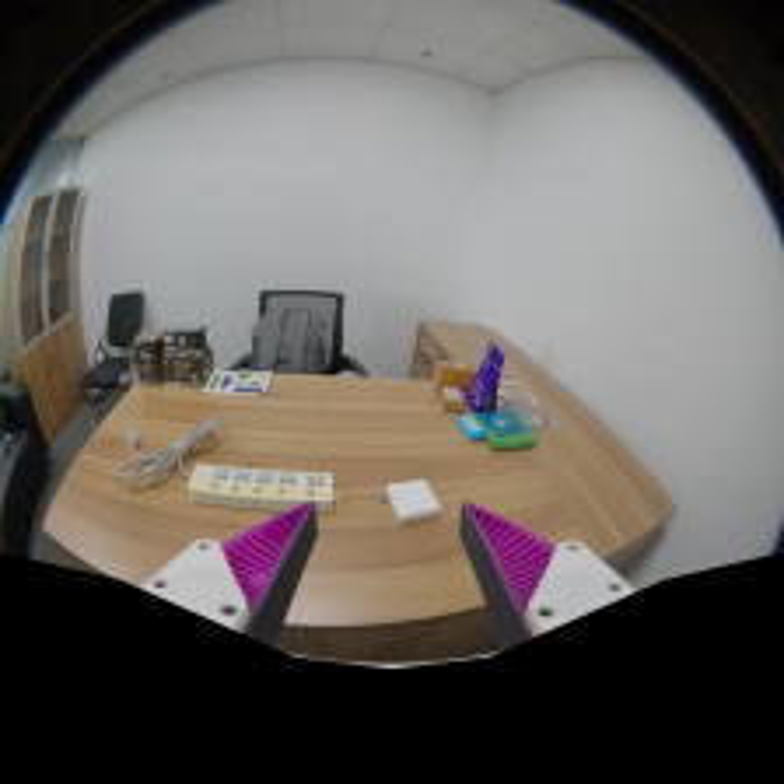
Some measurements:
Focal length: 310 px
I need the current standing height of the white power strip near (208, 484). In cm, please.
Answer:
about 3.6 cm
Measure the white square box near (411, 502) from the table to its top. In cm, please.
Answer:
about 2.6 cm
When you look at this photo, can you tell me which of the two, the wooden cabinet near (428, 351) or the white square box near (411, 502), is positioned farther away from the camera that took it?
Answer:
the wooden cabinet
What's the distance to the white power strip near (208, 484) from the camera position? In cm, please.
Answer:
about 43.7 cm
